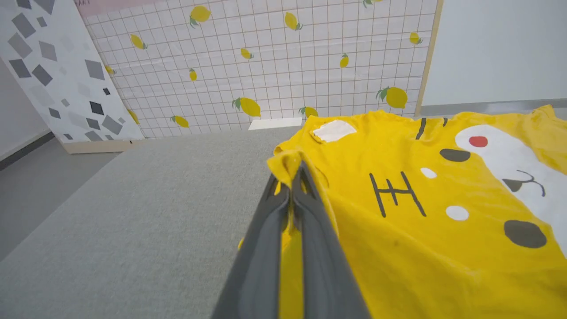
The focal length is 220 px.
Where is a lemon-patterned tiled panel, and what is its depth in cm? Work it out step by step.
Position in the image: (266, 67)
Edges: (111, 68), (428, 68)
Size in the image = 428 − 111 = 317 px
Actual size ≈ 125.0 cm
Depth = focal length × actual size / size in the image = 220 × 125.0 / 317 = 86.8 cm
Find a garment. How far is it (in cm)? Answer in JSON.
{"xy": [434, 247], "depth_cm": 18.2}
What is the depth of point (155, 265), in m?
0.210
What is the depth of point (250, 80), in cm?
86.7
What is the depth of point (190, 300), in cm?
18.0
